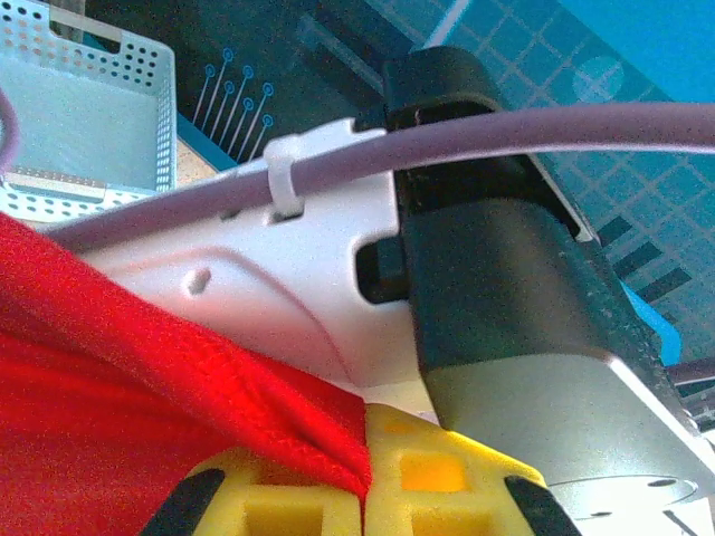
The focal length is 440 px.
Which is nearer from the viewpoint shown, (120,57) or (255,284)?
(255,284)

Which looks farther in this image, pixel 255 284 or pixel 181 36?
pixel 181 36

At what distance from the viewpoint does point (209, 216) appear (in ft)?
0.269

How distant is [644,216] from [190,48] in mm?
621

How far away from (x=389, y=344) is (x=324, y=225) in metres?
0.024

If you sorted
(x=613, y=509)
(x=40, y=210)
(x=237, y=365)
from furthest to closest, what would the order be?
(x=40, y=210)
(x=613, y=509)
(x=237, y=365)

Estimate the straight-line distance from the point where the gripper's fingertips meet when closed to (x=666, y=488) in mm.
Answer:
71

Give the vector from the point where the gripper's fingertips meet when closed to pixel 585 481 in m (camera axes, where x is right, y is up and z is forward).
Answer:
(0.048, -0.012, 0.000)

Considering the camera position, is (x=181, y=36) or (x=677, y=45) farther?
(x=181, y=36)

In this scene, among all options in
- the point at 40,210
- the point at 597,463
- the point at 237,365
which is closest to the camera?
the point at 237,365

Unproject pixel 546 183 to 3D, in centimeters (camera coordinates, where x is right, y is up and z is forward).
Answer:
(3.7, 1.6, 8.5)

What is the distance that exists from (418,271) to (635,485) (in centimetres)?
7.6

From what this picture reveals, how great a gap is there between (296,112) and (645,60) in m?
0.395

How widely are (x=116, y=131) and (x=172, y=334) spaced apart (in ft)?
2.033

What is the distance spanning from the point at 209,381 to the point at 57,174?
17.32 inches

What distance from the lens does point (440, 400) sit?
0.065 metres

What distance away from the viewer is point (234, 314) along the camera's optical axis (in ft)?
0.250

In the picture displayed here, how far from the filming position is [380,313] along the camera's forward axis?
0.234 ft

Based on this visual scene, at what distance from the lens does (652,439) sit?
76mm

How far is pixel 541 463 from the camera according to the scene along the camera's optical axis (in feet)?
0.277

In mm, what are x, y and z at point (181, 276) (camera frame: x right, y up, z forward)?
(-32, -2, 78)

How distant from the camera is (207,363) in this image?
2.43 inches

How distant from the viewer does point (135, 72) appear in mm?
611

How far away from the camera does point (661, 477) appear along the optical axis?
0.091 m

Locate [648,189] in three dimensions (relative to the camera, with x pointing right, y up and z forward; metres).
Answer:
(0.307, 0.083, 0.454)

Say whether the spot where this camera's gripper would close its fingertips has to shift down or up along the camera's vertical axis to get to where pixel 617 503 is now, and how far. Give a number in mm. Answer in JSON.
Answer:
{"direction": "down", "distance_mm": 24}

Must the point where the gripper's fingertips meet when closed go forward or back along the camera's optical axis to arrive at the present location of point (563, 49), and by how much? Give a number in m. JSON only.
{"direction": "forward", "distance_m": 0.323}
